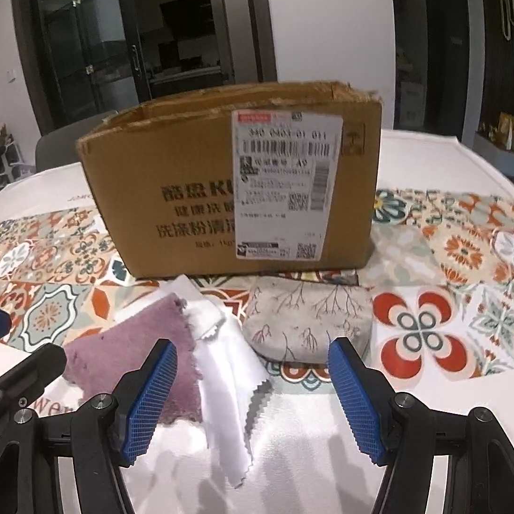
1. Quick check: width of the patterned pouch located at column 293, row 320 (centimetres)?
8.9 centimetres
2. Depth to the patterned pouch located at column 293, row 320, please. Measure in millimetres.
201 millimetres
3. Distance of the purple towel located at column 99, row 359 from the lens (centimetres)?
18.2 centimetres
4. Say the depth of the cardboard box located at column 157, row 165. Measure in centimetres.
19.5 centimetres
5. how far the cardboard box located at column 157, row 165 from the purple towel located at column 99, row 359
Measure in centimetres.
14.7 centimetres
